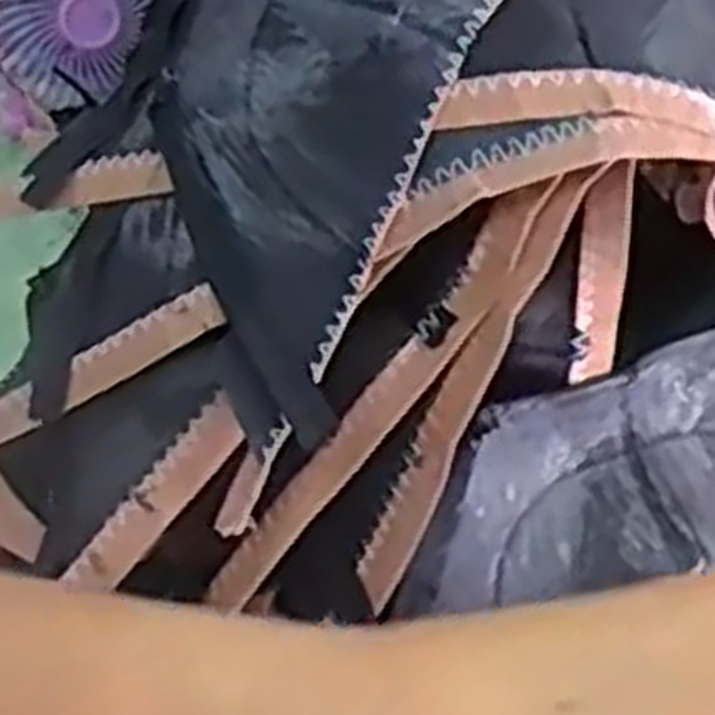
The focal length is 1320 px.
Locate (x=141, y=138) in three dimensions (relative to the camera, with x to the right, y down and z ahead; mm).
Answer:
(-80, -81, 480)

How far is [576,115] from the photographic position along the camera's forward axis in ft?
1.385

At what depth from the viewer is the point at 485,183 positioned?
1.374ft

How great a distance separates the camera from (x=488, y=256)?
17.69 inches

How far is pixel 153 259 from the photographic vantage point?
466mm

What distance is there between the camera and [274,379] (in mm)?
432

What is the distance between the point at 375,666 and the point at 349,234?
21.5 centimetres

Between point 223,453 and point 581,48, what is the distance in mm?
181

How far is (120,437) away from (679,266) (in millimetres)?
237

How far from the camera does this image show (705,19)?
0.454 m

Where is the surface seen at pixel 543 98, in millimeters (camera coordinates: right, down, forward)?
(60, -84, 424)

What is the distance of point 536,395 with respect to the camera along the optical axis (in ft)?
1.572

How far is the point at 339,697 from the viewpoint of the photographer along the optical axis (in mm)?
230

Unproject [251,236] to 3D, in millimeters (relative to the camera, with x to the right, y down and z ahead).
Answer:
(-36, -41, 445)

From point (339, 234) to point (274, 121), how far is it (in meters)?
0.053

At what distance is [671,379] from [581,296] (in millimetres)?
64

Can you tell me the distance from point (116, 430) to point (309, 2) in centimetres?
16.2

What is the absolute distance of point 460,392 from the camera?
45.5 centimetres
